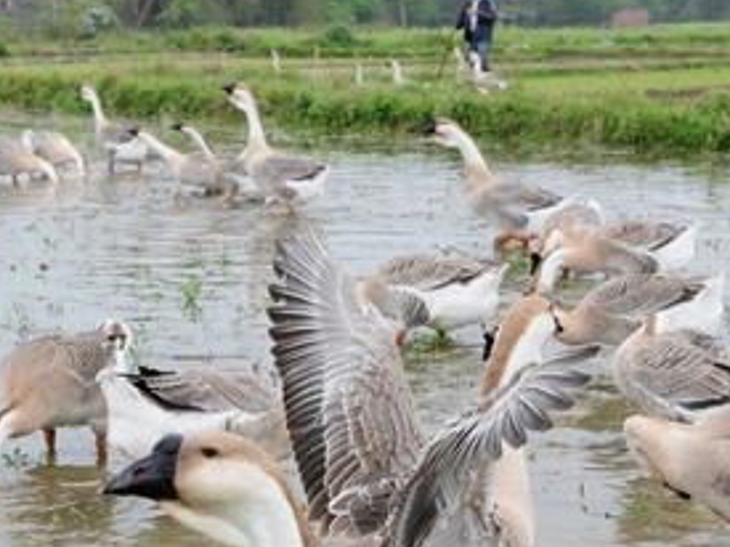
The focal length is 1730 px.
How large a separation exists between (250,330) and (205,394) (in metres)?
3.69

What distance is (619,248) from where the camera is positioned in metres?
13.1

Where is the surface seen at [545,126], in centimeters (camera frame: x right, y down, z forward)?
(265, -216, 2549)

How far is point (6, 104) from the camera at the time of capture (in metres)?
37.7

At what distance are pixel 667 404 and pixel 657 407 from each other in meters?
0.11

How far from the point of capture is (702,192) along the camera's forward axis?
64.3ft

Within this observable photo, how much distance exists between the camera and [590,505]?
8148 millimetres

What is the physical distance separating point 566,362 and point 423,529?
0.88 m

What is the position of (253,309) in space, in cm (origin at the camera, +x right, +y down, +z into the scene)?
(-82, 26, 1269)

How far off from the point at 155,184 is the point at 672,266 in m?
11.3

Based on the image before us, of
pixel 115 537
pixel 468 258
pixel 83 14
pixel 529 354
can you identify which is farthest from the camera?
pixel 83 14

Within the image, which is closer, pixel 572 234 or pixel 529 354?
pixel 529 354

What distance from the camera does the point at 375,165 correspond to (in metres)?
23.8

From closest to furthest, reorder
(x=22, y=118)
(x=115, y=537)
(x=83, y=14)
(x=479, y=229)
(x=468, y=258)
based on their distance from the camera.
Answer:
(x=115, y=537) → (x=468, y=258) → (x=479, y=229) → (x=22, y=118) → (x=83, y=14)

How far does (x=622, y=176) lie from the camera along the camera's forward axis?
21.1 metres

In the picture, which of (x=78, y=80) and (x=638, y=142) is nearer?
(x=638, y=142)

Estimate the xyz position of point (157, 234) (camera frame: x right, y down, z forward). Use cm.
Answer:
(-210, -39, 1759)

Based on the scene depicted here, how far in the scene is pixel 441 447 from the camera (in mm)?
4831

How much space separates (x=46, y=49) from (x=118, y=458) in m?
47.7

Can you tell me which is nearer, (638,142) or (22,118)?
(638,142)

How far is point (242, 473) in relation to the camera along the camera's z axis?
379 centimetres

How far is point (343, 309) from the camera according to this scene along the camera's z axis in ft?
21.5

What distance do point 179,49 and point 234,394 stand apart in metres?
47.4
